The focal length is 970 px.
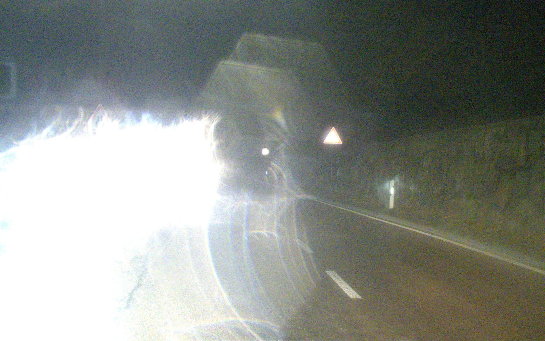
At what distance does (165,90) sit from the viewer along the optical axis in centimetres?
2539

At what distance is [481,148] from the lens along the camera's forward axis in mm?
23376

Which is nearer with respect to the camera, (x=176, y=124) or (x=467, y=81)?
(x=176, y=124)

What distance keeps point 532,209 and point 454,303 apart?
8.41 meters

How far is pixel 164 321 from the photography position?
969cm

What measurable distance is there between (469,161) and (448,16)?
14479 mm

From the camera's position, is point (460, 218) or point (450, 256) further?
point (460, 218)

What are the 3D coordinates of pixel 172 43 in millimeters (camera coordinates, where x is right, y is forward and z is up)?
(-2559, 25273, 3197)

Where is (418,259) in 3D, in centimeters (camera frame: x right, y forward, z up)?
(246, 1618, -152)

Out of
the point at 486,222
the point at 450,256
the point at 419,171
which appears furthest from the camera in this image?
the point at 419,171

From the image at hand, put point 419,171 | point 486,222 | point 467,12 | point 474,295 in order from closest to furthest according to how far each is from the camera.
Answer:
point 474,295 < point 486,222 < point 419,171 < point 467,12

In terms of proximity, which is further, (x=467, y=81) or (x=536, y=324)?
(x=467, y=81)

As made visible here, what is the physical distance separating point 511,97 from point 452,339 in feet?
94.6

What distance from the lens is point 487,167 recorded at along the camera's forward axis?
22684mm

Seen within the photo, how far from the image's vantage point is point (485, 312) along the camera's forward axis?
1052 centimetres

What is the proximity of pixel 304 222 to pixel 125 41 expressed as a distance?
793 inches

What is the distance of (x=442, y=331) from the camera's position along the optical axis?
9286 millimetres

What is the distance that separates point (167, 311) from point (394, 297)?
2.86 metres

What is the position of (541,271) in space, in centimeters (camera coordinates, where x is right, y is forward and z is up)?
(404, 1454, -154)

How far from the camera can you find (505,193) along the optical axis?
20856mm

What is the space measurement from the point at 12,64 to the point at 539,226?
10245mm

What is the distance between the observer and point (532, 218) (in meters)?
18.9

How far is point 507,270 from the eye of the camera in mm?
14525
